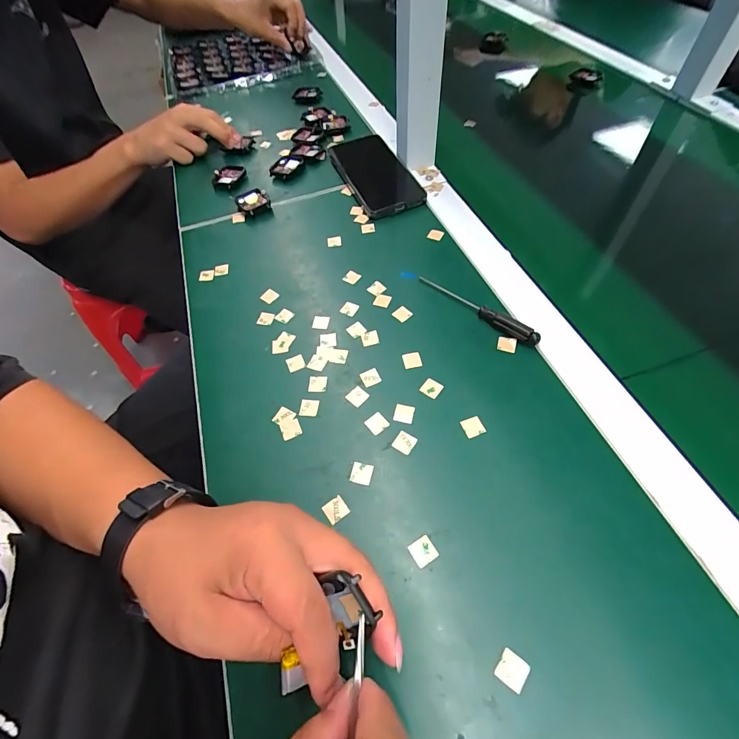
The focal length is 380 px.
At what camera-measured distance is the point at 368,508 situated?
27.6 centimetres

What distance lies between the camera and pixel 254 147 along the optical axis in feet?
1.89

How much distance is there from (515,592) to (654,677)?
81 mm

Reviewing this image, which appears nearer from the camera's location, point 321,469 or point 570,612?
point 570,612

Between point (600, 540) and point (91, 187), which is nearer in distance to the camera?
point (600, 540)

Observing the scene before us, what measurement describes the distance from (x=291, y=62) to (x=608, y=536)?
90.4 cm

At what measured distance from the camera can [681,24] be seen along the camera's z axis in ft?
3.15

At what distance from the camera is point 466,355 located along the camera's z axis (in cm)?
34.3

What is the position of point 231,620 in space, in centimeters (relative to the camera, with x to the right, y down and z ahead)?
(-6.7, 12.1, 18.4)

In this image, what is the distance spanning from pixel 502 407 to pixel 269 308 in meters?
0.25

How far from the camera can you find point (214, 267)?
1.416ft

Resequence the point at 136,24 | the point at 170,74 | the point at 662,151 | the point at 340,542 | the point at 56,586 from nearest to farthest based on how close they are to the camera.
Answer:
the point at 340,542
the point at 56,586
the point at 662,151
the point at 170,74
the point at 136,24

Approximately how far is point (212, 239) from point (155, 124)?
22.9 cm

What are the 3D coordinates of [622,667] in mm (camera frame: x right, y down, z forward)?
(145, 171, 218)

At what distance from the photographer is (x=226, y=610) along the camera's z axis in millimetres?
184

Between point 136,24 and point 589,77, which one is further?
point 136,24

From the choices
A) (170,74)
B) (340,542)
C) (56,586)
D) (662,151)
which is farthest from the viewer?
(170,74)

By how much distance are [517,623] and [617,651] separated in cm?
5.7

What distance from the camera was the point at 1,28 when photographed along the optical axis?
62.6 centimetres

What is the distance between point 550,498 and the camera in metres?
0.27

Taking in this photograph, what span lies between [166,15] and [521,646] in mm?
1169

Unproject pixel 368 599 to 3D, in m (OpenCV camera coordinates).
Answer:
(-0.001, 0.119, 0.197)

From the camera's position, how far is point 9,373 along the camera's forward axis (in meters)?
0.30
